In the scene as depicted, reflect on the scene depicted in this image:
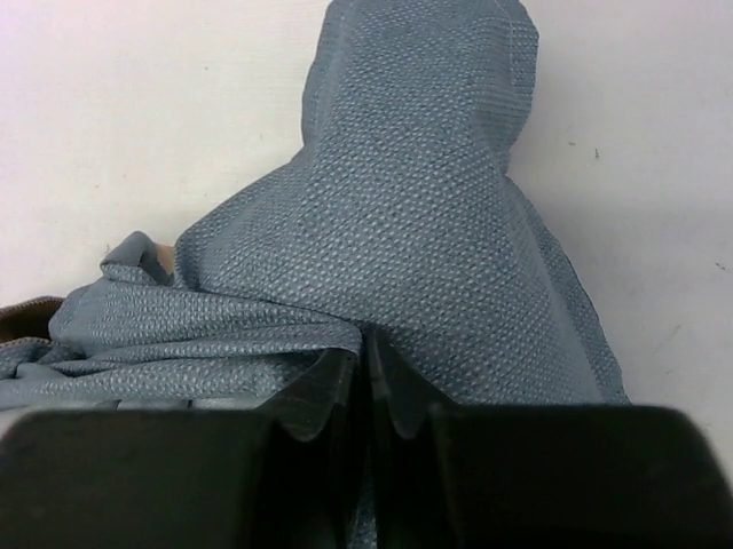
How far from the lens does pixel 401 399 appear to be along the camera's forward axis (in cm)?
8.4

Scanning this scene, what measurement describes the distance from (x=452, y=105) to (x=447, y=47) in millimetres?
31

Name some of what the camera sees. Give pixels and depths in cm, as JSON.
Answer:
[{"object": "pillowcase", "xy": [401, 229], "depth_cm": 14.6}]

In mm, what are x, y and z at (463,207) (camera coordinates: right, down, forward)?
(34, -23, 152)

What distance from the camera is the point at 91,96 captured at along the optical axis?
1.019 ft

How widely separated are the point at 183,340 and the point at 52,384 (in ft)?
0.155

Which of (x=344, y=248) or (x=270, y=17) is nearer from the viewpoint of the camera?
(x=344, y=248)

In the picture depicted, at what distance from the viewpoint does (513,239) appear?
155 millimetres

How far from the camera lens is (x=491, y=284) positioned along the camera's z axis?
0.145 meters

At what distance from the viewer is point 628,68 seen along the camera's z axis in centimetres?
27.1

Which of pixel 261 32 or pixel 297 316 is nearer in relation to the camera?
pixel 297 316

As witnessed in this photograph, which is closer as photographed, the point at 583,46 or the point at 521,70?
the point at 521,70

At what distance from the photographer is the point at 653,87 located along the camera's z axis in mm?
269

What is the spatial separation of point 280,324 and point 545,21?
261 mm

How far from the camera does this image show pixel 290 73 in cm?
29.9

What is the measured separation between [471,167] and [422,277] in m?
0.046

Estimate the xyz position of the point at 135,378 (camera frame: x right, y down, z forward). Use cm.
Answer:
(-7.3, 3.4, 14.5)

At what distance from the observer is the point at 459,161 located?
15.8 cm
